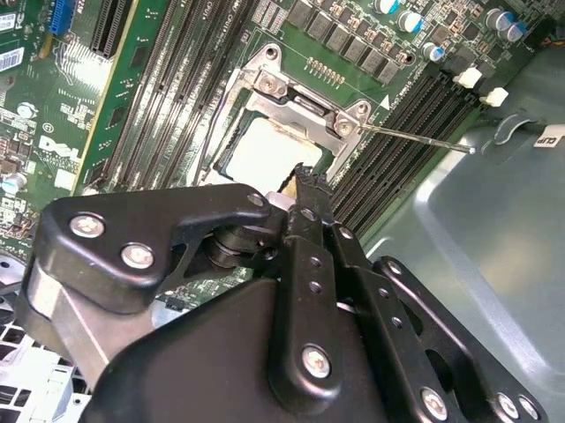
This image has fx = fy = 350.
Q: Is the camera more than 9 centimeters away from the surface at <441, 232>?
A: yes
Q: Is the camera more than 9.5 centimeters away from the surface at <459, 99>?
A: yes
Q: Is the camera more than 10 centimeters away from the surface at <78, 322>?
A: no
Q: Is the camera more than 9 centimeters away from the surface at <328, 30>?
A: yes
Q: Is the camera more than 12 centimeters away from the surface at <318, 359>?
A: no
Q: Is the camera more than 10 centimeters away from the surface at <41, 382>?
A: yes
